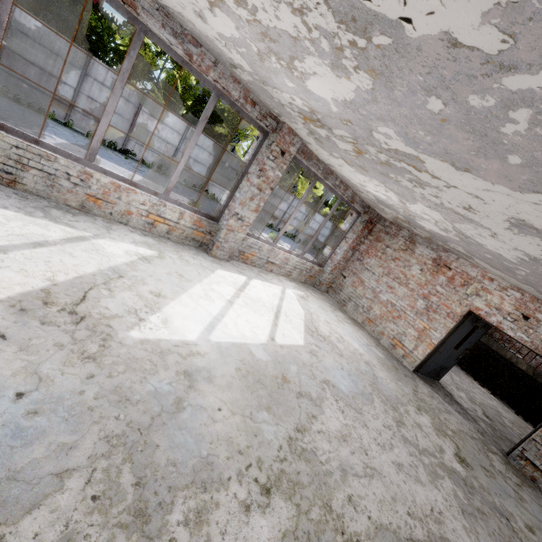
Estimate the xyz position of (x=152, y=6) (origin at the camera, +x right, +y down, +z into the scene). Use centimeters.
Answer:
(-159, -354, 363)

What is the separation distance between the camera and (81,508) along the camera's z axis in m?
1.52

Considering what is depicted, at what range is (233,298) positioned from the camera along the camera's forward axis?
4957mm

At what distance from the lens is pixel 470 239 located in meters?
4.99

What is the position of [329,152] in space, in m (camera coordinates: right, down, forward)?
(1.16, -2.39, 5.44)

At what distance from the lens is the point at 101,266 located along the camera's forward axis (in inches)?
139

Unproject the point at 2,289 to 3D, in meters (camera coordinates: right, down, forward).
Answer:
(-2.39, 0.16, 2.42)

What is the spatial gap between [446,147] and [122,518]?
3.76 metres

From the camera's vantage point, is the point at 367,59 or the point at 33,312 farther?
the point at 33,312

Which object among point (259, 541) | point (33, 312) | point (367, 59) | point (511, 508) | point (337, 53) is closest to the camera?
point (259, 541)

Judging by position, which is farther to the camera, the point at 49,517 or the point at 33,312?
the point at 33,312

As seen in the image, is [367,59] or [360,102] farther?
[360,102]

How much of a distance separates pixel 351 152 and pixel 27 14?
17.2m

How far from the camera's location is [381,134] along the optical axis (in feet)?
10.4

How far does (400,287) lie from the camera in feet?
26.6

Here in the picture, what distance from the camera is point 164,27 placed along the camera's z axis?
3.81 m

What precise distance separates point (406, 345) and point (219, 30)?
8001mm

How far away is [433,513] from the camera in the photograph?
10.2ft

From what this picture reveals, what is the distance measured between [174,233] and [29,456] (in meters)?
4.50

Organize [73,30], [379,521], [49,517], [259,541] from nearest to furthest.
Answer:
1. [49,517]
2. [259,541]
3. [379,521]
4. [73,30]

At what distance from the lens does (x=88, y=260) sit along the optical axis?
348 centimetres

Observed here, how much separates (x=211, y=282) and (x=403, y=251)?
20.2 ft

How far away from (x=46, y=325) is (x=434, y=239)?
315 inches
